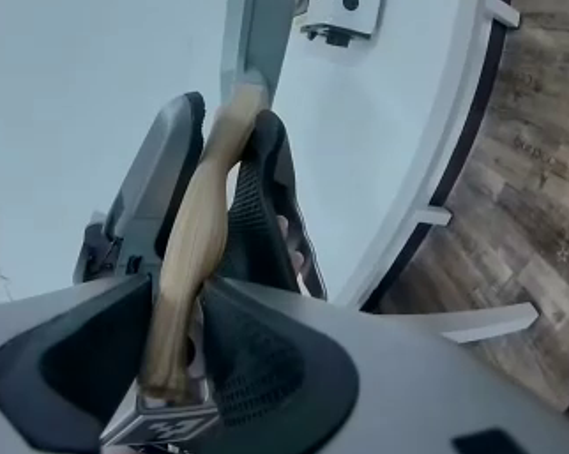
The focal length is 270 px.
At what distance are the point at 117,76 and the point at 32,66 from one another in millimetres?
369

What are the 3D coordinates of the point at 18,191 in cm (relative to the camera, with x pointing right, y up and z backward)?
(-120.8, 8.6, -83.3)

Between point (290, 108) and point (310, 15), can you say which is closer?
point (310, 15)

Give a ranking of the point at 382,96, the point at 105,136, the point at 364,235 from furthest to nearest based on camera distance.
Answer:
the point at 105,136 > the point at 364,235 > the point at 382,96

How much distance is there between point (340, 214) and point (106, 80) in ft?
2.641

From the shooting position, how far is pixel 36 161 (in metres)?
0.763

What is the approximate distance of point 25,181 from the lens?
80.8 centimetres

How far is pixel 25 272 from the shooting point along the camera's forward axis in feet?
3.850

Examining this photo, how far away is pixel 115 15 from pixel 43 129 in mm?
559

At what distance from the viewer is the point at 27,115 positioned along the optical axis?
63.6 centimetres

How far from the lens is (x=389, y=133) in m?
0.339

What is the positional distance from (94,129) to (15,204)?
70.3 cm

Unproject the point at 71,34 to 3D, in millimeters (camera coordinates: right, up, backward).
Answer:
(-648, 607, -511)

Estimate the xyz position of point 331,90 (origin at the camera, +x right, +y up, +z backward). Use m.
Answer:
(0.101, 0.245, -0.480)

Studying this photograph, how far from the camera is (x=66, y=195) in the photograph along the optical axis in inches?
34.78

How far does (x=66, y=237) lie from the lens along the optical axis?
1028 millimetres

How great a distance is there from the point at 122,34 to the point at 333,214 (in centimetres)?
78.4

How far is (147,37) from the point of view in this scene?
58.9 cm

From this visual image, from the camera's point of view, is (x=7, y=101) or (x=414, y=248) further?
(x=414, y=248)

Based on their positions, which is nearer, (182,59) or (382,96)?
(382,96)

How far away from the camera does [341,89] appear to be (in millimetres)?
445

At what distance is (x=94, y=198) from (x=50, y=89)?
0.493 meters

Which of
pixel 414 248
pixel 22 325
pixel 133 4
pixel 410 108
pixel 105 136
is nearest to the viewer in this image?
pixel 22 325
